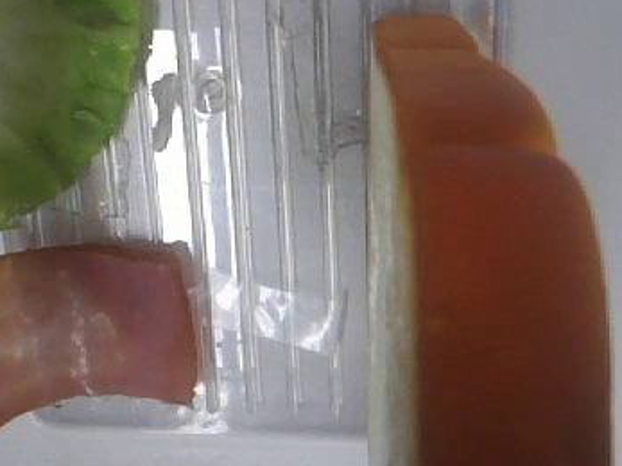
| the spot at pixel (x=20, y=49) depth value | 20.9 centimetres. |
| 3D distance between the spot at pixel (x=474, y=140) and the spot at pixel (x=305, y=192) | 12.3 centimetres. |
| the spot at pixel (x=305, y=192) depth (from camera) | 22.6 centimetres. |
| depth to the spot at pixel (x=287, y=205) | 22.7 centimetres. |
